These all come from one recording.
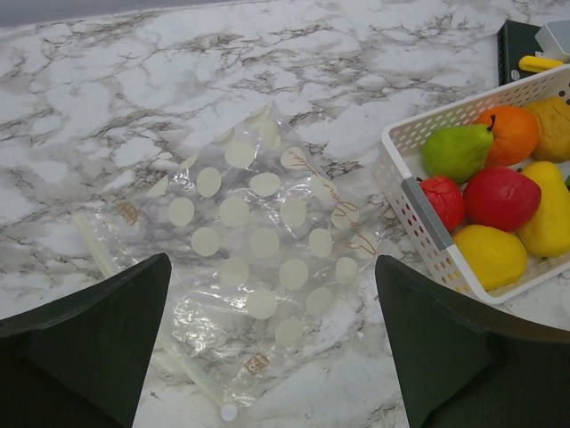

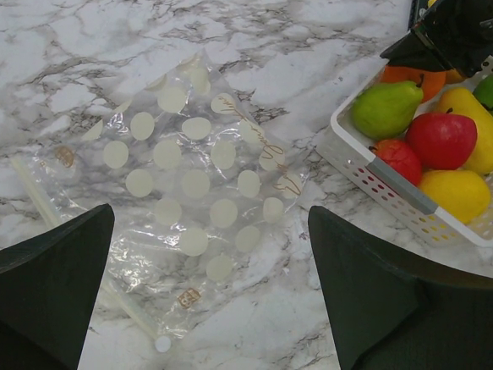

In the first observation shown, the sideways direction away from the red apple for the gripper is left.
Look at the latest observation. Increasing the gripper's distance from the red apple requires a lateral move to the left.
